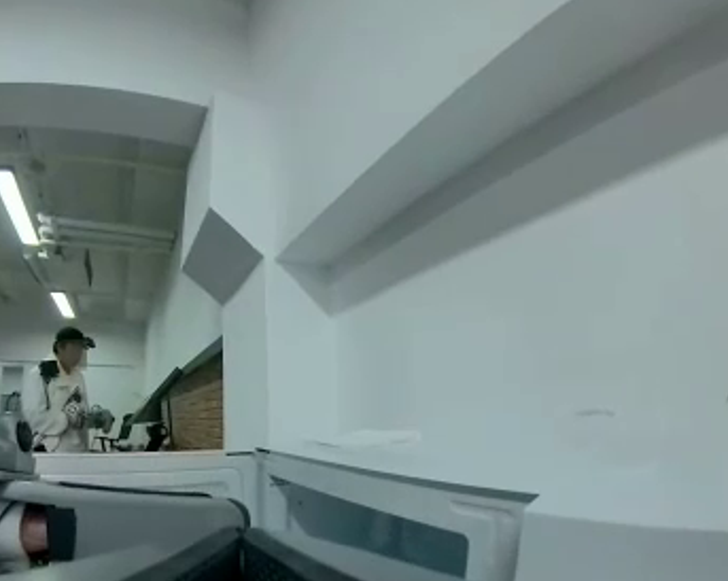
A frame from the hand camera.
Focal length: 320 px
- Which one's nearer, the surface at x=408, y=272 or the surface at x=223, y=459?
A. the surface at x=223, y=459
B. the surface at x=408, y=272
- A
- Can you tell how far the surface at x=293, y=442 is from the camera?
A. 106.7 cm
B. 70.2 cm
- B
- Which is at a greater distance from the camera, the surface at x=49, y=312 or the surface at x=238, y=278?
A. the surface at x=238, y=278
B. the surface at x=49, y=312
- B
